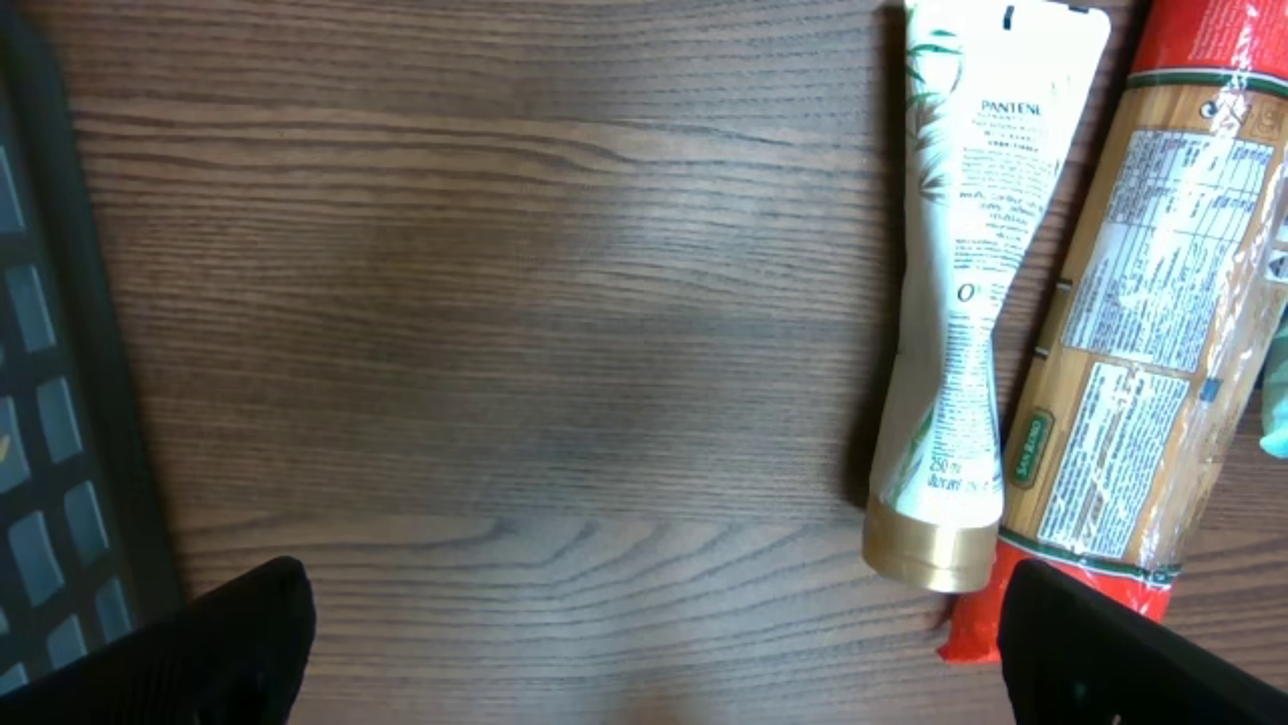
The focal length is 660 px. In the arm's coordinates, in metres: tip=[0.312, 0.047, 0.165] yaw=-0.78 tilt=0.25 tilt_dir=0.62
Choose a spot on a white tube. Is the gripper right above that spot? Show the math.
White tube: at (1003, 57)
Where the gripper would land: (626, 355)
Error right in the image ~ 0.129 m
Error up in the image ~ 0.110 m
Image right, in the arm's axes = (cos(yaw), sin(yaw)) = (cos(-0.78), sin(-0.78)) = (0.711, -0.703)
Image up, in the arm's axes = (-sin(yaw), cos(yaw)) = (0.703, 0.711)
Move = error right * image right + error up * image up = 0.129 * (0.711, -0.703) + 0.110 * (0.703, 0.711) = (0.169, -0.012) m
Goal = tip + move = (0.312, 0.047) + (0.169, -0.012) = (0.481, 0.035) m
Distance to move = sqrt(0.169**2 + (-0.012)**2) = 0.169 m
Lined up (within 0.02 m)? 0.169 >= 0.02, so no
